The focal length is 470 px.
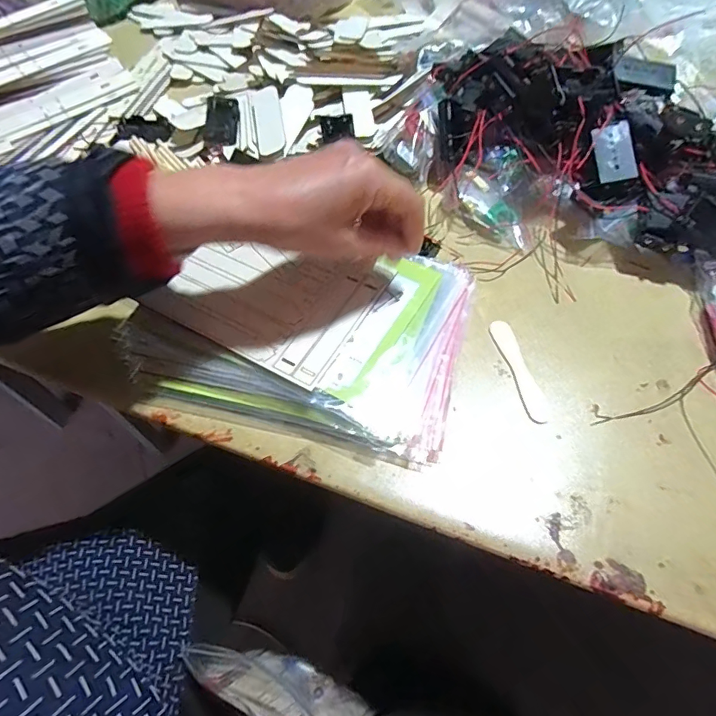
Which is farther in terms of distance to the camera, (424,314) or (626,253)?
(626,253)

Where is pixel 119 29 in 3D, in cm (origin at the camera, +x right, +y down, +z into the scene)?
(-33.4, -46.1, 65.9)

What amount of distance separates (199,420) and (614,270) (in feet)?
1.231

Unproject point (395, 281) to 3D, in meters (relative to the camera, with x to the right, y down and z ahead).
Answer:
(0.030, -0.061, 0.375)

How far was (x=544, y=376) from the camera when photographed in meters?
0.365

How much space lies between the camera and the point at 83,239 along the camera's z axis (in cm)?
26.1

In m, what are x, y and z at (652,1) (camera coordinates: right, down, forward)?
(0.305, -0.368, 0.485)

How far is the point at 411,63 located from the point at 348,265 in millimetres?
312

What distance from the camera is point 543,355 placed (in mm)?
374

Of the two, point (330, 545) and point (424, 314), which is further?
point (330, 545)

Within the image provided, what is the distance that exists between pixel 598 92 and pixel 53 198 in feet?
1.387

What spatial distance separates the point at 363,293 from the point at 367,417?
10.4 cm

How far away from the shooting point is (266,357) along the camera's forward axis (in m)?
0.337

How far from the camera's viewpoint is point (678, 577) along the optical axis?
11.38 inches

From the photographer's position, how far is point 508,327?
0.388 meters

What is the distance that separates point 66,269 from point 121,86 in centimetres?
40.7

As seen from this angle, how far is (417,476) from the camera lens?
324mm

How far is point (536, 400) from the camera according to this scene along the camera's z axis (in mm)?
353

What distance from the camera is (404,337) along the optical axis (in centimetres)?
35.3

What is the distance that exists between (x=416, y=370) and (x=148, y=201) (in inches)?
7.97

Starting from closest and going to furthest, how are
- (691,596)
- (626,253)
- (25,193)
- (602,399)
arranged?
(25,193) < (691,596) < (602,399) < (626,253)

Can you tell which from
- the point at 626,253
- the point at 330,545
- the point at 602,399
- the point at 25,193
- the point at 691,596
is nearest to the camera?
the point at 25,193

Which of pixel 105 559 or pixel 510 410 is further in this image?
pixel 105 559
